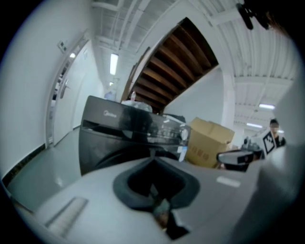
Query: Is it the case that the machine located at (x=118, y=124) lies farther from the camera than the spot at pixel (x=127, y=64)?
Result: Nope.
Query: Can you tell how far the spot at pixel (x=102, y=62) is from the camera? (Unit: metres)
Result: 1.823
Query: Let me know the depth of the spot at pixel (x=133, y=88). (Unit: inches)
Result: 64.5
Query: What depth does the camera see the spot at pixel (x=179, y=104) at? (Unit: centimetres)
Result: 195.1
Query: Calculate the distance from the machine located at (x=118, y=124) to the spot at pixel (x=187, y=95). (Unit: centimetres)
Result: 200.9
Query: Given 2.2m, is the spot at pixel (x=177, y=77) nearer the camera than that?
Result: Yep.
